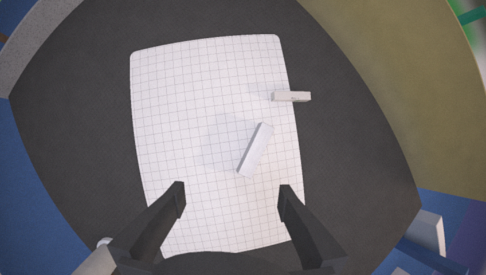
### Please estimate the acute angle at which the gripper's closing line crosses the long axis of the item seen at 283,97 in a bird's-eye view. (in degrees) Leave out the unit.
5

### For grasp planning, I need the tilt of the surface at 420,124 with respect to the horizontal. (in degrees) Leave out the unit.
90

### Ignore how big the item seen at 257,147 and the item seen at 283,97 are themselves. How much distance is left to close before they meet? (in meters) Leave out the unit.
0.063

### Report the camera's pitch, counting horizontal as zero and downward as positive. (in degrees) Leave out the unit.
82

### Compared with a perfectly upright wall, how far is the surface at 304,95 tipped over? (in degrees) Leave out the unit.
90

